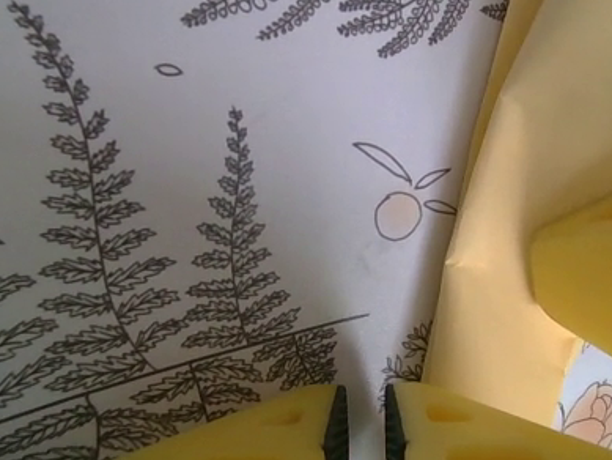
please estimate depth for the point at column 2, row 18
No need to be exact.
About 7 centimeters.

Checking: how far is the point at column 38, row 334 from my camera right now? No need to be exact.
About 8 centimeters.

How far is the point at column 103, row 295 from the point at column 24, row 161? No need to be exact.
About 2 centimeters.

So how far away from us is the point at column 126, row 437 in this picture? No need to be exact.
About 8 centimeters.

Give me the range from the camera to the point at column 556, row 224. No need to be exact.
About 10 centimeters.

